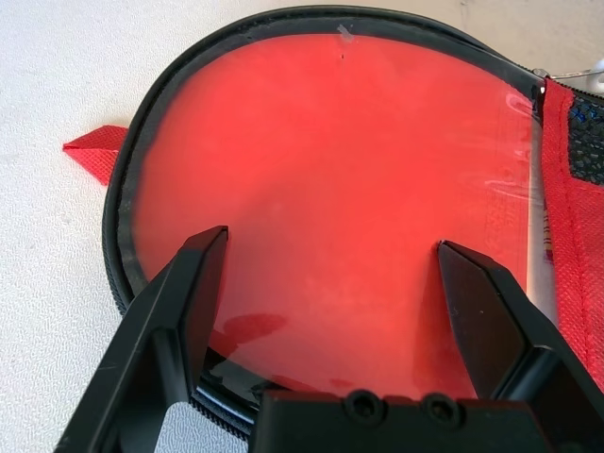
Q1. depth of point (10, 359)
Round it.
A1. ~13 cm.

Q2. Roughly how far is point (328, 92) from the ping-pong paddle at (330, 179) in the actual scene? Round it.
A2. ~4 cm.

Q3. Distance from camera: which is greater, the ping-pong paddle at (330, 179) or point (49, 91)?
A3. Point (49, 91).

